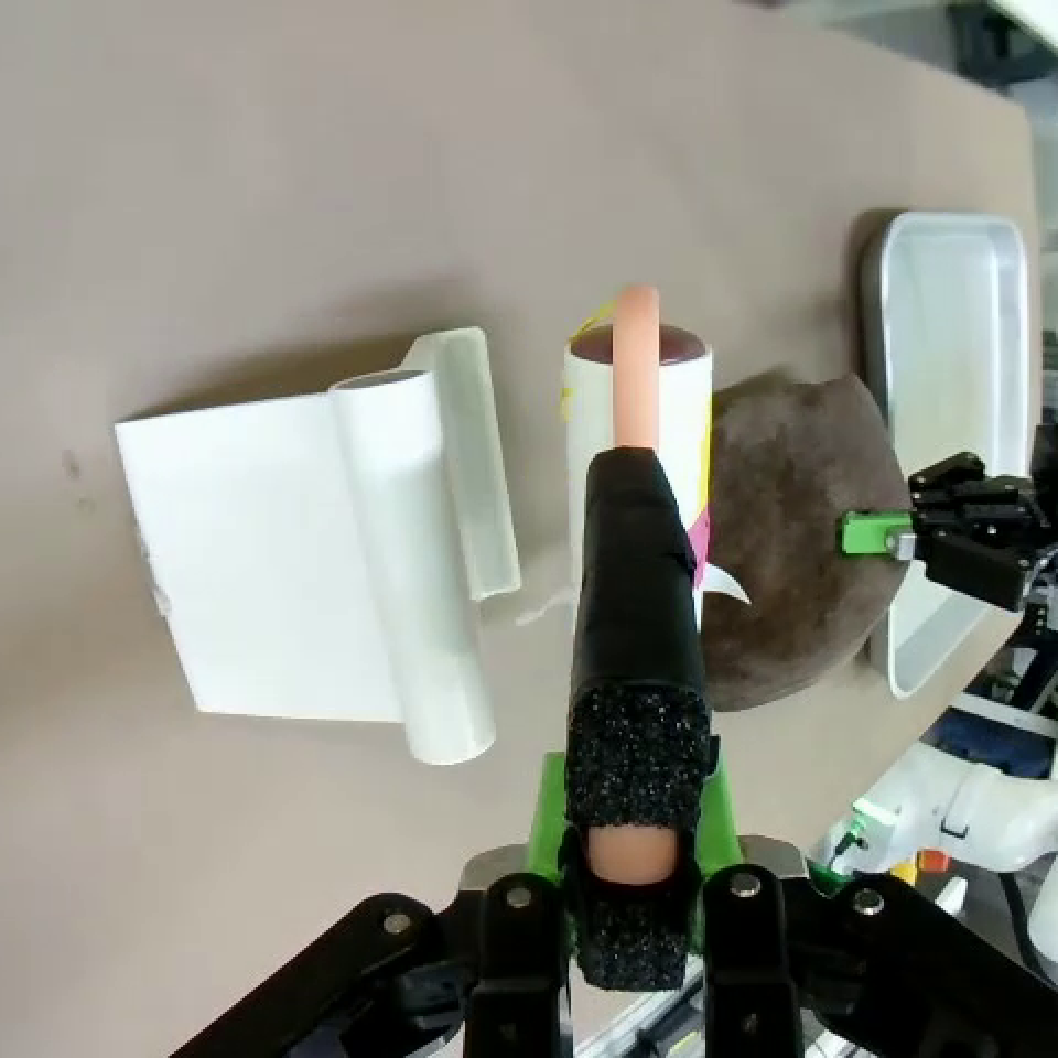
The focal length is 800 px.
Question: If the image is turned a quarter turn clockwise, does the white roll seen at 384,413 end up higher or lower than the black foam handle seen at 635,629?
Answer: higher

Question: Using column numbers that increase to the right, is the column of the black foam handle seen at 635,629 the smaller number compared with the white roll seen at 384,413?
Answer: no

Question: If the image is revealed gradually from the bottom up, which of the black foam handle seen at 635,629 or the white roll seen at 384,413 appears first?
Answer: the black foam handle

